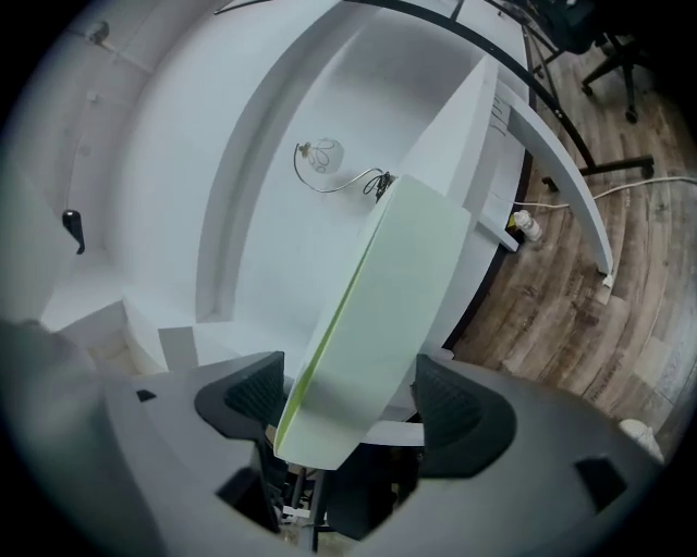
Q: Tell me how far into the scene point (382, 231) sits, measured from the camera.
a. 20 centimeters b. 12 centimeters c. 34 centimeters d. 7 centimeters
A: d. 7 centimeters
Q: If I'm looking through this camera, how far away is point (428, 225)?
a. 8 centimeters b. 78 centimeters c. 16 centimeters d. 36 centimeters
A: a. 8 centimeters
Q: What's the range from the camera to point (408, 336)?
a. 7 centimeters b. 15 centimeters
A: a. 7 centimeters
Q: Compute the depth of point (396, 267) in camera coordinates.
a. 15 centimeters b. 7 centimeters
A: b. 7 centimeters
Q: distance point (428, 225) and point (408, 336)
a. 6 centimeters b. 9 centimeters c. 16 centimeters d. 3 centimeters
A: a. 6 centimeters
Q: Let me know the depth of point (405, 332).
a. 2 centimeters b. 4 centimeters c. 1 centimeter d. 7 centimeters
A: d. 7 centimeters
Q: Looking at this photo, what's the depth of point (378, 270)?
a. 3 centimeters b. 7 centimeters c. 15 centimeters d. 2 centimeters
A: b. 7 centimeters
